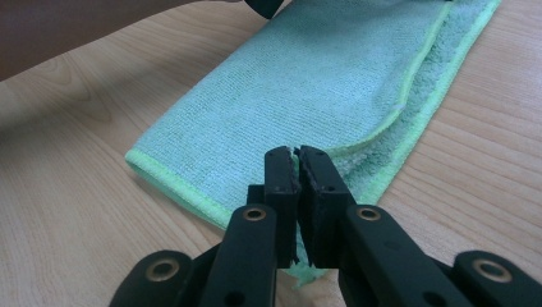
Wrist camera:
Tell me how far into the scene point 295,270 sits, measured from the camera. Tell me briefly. In this image, the depth of point 295,270 is roughly 91 millimeters.
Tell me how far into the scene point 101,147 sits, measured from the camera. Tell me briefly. In this image, the depth of point 101,147 is roughly 175 millimeters.
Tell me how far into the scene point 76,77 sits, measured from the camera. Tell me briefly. In this image, the depth of point 76,77 is roughly 235 millimeters.
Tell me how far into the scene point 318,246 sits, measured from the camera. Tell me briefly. In this image, the depth of point 318,246 is roughly 76 millimeters.
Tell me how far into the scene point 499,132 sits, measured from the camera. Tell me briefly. In this image, the depth of point 499,132 is roughly 136 millimeters.
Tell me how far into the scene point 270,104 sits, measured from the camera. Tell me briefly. In this image, the depth of point 270,104 is roughly 165 millimeters.
